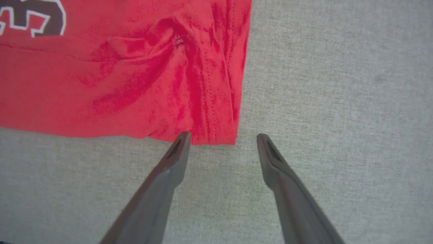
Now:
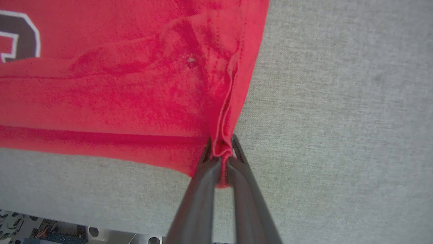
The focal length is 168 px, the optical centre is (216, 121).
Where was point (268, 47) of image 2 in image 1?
[272, 119]
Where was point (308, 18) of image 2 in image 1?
[303, 99]
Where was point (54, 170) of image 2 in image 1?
[78, 211]
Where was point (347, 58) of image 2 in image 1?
[334, 129]
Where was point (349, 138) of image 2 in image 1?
[338, 193]
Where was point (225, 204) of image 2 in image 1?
out of view
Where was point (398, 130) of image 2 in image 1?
[379, 188]
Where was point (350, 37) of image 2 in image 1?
[337, 114]
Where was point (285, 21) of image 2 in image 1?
[285, 101]
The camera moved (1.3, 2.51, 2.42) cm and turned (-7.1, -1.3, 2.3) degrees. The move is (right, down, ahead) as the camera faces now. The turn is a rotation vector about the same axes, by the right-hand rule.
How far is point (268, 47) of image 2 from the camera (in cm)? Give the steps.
Match in image 1: (272, 119)
Lens distortion: small
Without the rotation = (272, 119) rotated by (7.1, 1.3, -2.3) degrees = (276, 96)
Parallax in y = 96 - 47 = 49 px
Pixels from centre = 96 - 121 = -25 px
Depth = (focal length * move down - pixels from centre * move ahead) / parallax = (168 * 2.51 - (-25) * 2.42) / 49 = (421.68 - (-60.5)) / 49 = 482.18 / 49 = 9.8 cm
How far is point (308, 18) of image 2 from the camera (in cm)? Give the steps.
Match in image 1: (303, 99)
Lens distortion: small
Without the rotation = (303, 99) rotated by (7.1, 1.3, -2.3) degrees = (309, 73)
Parallax in y = 73 - 18 = 55 px
Pixels from centre = 73 - 121 = -48 px
Depth = (focal length * move down - pixels from centre * move ahead) / parallax = (168 * 2.51 - (-48) * 2.42) / 55 = (421.68 - (-116.16)) / 55 = 537.84 / 55 = 9.8 cm
